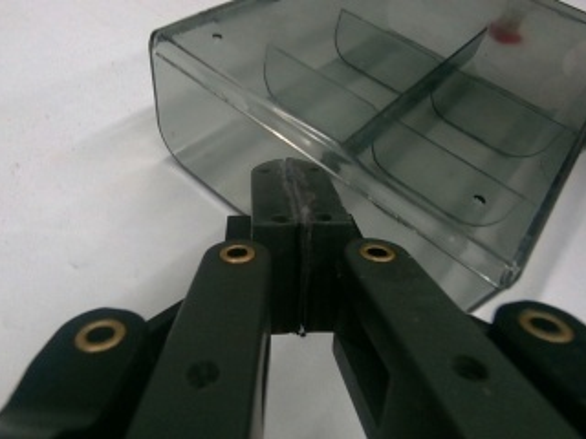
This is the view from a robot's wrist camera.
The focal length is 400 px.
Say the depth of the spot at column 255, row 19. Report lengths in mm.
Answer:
approximately 161 millimeters
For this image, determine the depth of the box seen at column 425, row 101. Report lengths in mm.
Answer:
approximately 214 millimeters
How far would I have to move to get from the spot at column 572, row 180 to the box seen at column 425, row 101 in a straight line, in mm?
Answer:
approximately 79 millimeters
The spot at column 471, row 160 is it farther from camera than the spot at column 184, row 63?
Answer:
yes
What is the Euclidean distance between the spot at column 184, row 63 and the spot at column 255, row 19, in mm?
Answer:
approximately 55 millimeters
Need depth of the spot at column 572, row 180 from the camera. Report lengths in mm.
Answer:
approximately 202 millimeters
